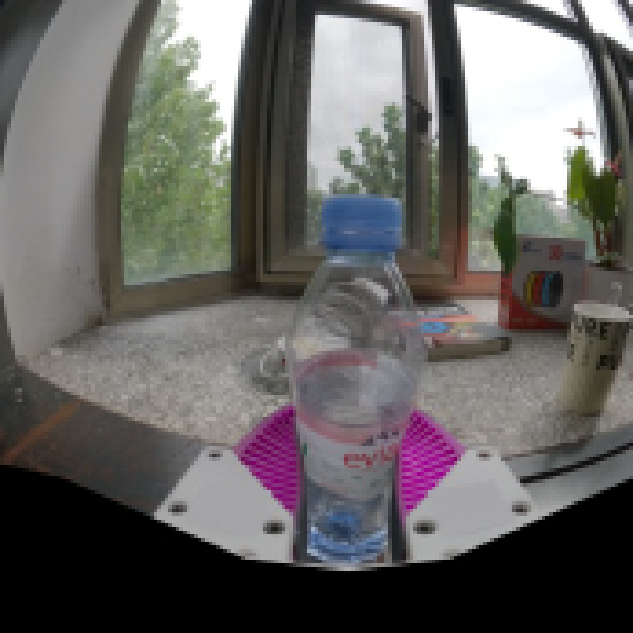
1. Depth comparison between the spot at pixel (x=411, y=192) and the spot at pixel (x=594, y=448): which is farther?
The spot at pixel (x=411, y=192).
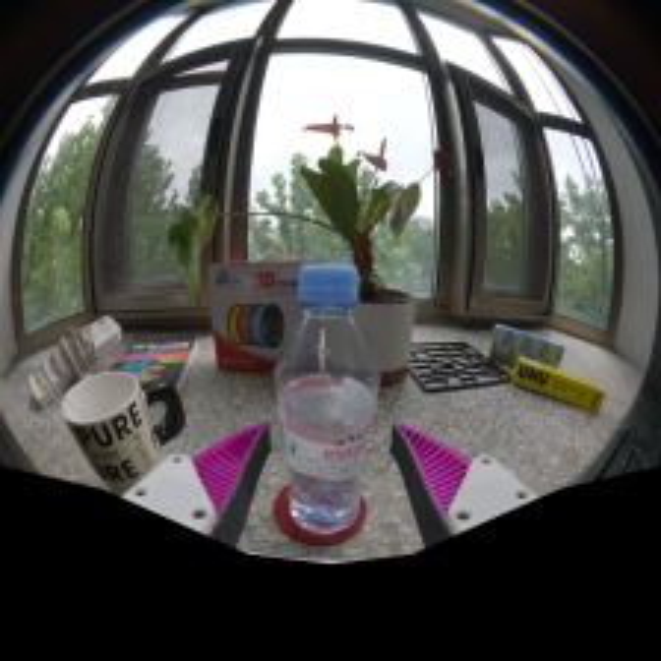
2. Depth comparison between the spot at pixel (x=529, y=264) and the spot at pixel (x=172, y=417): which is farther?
The spot at pixel (x=529, y=264).
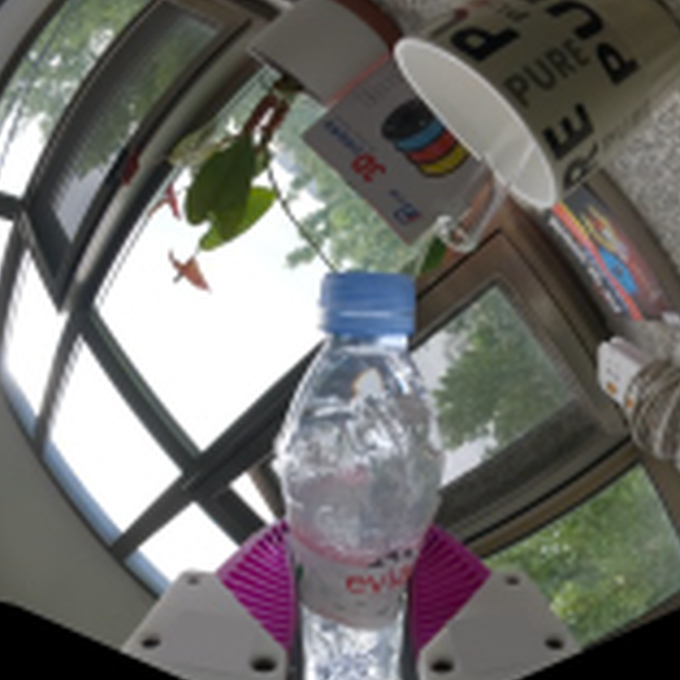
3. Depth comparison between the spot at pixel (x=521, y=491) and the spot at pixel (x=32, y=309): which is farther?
The spot at pixel (x=32, y=309).
